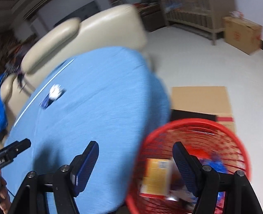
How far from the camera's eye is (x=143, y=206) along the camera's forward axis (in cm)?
18.5

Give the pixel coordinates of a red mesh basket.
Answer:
(233,134)

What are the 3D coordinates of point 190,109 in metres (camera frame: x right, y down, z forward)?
(0.197, 0.008, 0.386)

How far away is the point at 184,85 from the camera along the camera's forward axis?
1.020m

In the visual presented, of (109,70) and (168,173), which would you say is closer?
(168,173)

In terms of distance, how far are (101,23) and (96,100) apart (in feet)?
1.861

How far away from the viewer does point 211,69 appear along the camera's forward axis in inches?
40.13

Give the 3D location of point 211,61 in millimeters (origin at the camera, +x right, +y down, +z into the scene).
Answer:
(838, -478, 1076)

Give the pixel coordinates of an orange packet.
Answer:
(157, 175)

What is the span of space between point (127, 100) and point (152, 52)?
152.0 centimetres

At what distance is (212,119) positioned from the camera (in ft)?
1.106

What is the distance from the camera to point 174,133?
254mm

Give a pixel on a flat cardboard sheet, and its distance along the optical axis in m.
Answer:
(200, 99), 0.392 m

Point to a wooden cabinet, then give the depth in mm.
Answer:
(196,8), 1088 mm

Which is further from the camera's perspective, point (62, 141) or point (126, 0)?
point (126, 0)

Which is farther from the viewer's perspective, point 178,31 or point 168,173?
point 178,31

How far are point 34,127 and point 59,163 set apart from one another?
10.64 inches

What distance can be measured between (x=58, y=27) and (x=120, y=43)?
42.2 cm

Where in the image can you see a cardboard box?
(241,33)

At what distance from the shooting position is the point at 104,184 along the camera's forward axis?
0.569ft

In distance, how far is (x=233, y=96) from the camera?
2.503ft

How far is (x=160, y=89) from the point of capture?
31.8 cm
